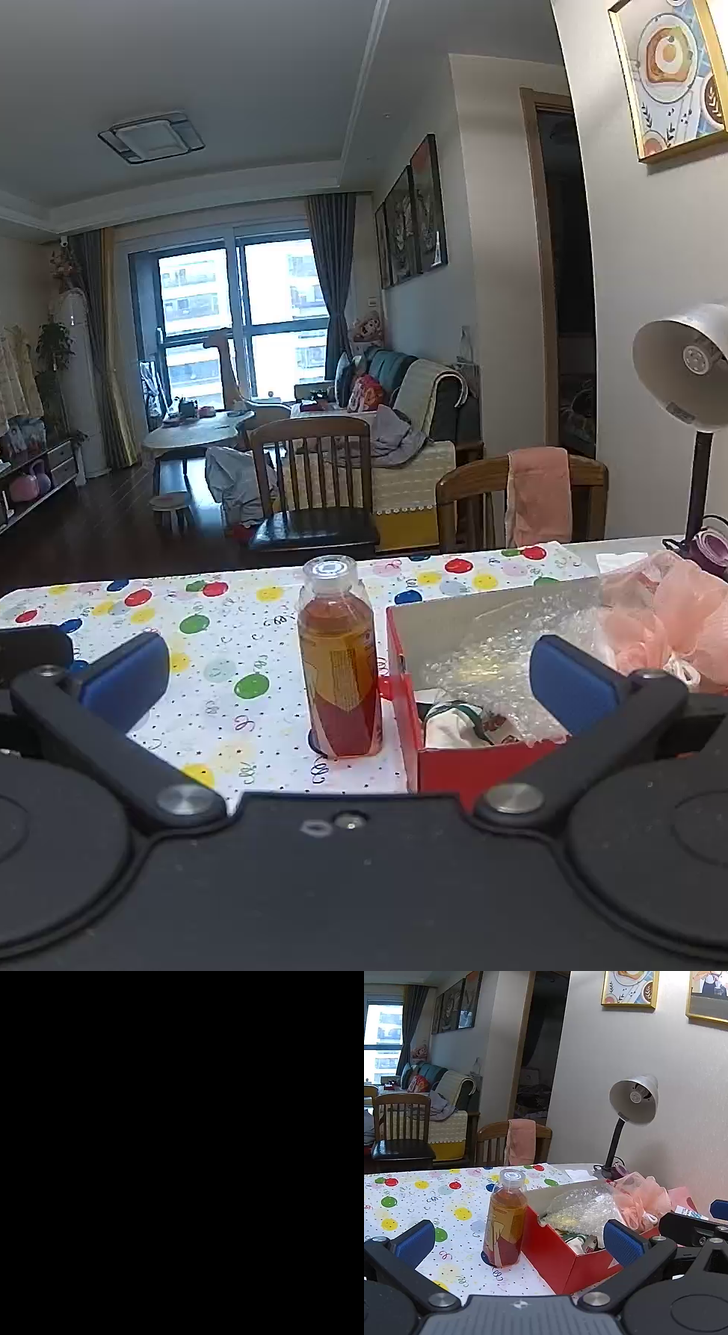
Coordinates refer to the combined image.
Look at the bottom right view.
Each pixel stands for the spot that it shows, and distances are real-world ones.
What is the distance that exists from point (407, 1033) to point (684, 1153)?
4668 mm

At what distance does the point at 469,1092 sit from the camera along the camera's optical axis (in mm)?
2179

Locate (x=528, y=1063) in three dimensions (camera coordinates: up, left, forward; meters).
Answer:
(1.748, 0.315, 4.977)

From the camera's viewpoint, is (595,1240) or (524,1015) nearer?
(595,1240)

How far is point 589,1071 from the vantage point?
3.971 feet

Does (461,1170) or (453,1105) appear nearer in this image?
(461,1170)

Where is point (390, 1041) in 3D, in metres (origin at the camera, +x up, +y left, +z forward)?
(2.028, 2.733, 3.806)

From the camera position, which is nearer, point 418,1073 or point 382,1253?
point 382,1253

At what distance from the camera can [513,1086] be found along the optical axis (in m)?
2.381

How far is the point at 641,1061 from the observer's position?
974 millimetres

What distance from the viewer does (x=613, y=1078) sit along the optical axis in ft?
3.610

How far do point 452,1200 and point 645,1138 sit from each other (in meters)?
0.748

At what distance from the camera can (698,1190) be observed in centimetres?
81.4

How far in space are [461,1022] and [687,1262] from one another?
3109mm

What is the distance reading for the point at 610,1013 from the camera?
106.3 cm

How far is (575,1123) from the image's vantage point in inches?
52.29

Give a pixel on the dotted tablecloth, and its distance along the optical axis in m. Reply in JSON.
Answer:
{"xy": [382, 1206], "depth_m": 0.543}

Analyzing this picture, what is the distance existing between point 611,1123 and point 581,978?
2.603ft
